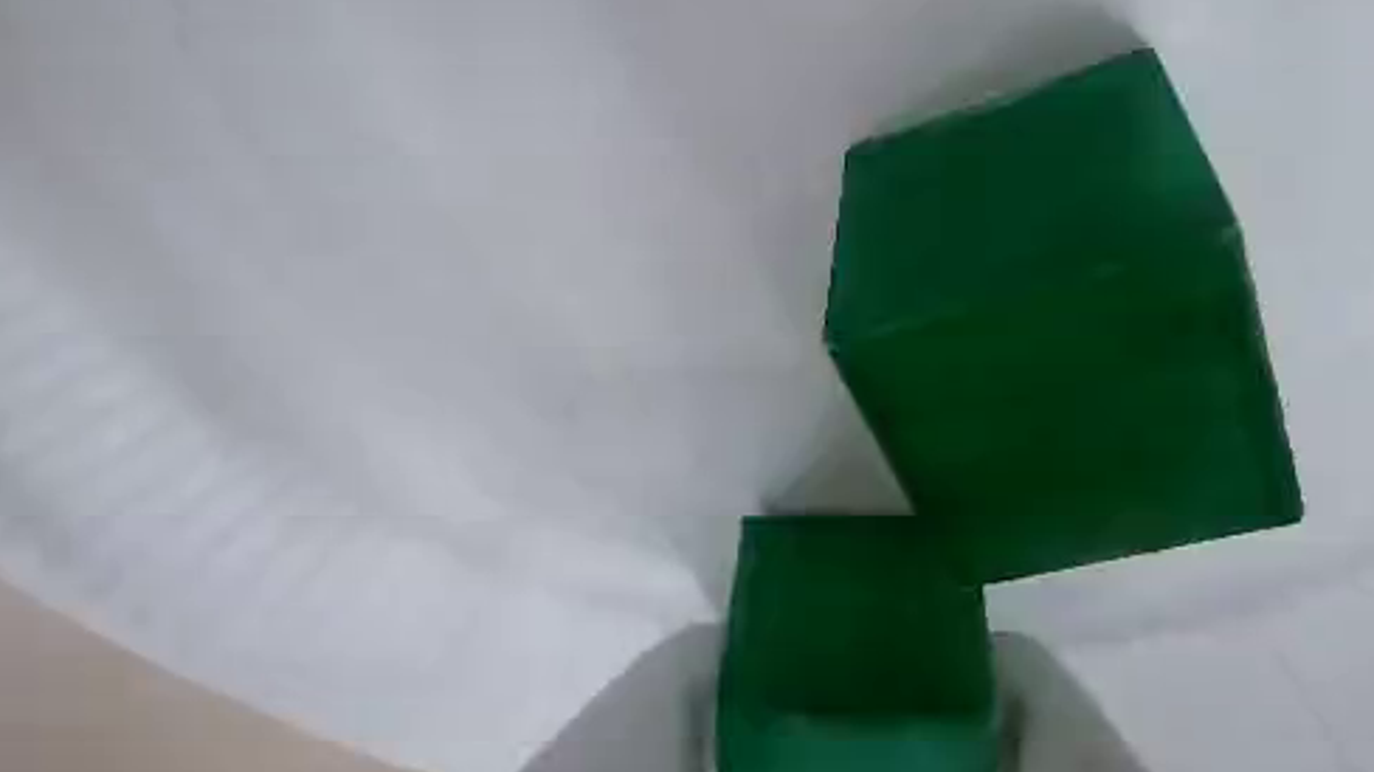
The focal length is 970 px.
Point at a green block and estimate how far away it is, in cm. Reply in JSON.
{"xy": [1045, 328], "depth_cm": 6.4}
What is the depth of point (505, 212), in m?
0.09
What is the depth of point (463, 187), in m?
0.09
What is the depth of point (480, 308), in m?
0.09
